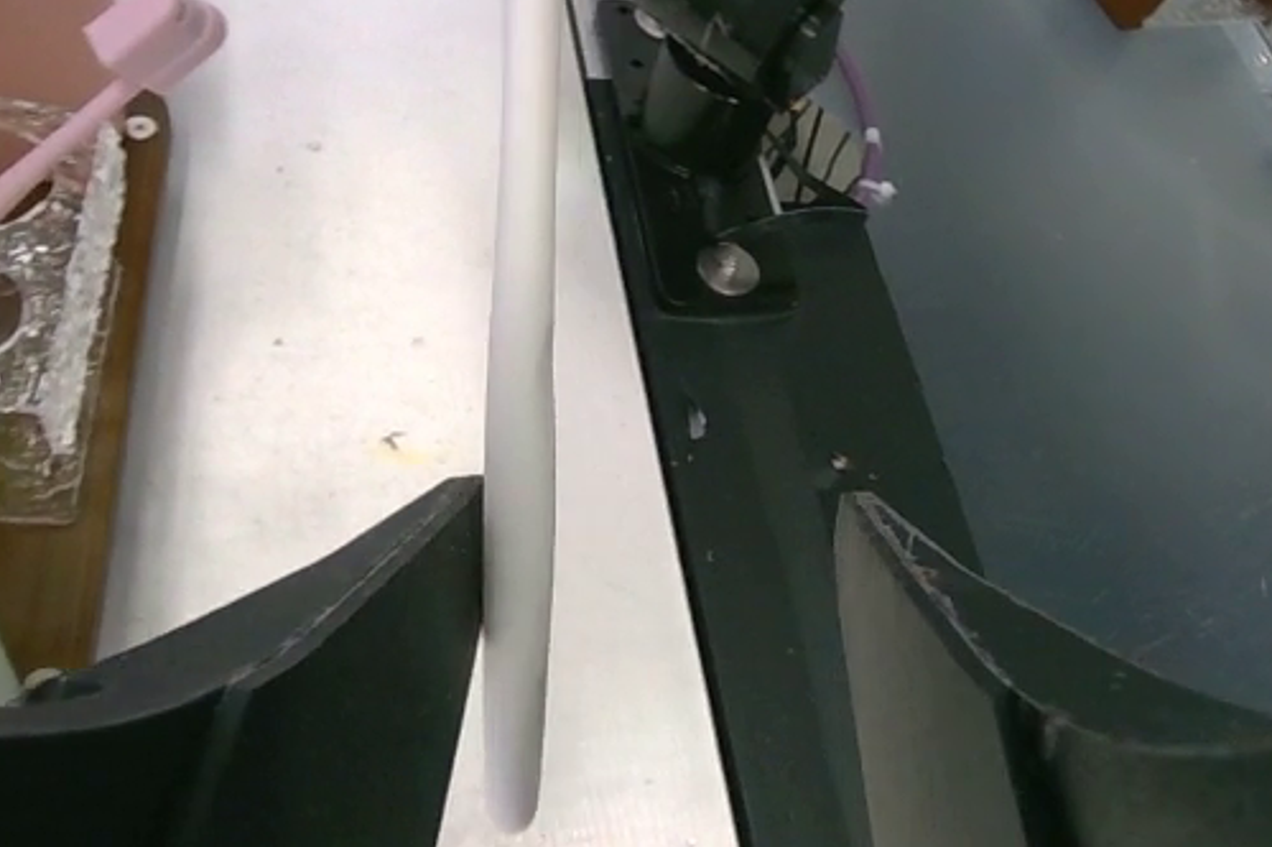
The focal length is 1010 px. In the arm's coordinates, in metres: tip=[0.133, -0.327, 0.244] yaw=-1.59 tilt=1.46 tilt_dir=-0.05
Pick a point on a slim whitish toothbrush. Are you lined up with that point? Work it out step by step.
Slim whitish toothbrush: pixel (528, 281)
Going straight down, the gripper lands at: (490, 795)
Offset right in the image ≈ -0.026 m (measured in the arm's xy plane; from this camera angle, the point appears right of the landing spot)
Offset up in the image ≈ 0.004 m
Image right, in the arm's axes = (cos(yaw), sin(yaw)) = (cos(-1.59), sin(-1.59)) = (-0.019, -1.000)
Image up, in the arm's axes = (-sin(yaw), cos(yaw)) = (1.000, -0.019)
Move = offset right × image right + offset up × image up = -0.026 × (-0.019, -1.000) + 0.004 × (1.000, -0.019) = (0.004, 0.026) m
New position = tip + move = (0.133, -0.327) + (0.004, 0.026) = (0.137, -0.301) m
Distance to move = √(0.004² + 0.026²) = 0.026 m
Lined up (within 0.02 m)? 0.026 ≥ 0.02, so no
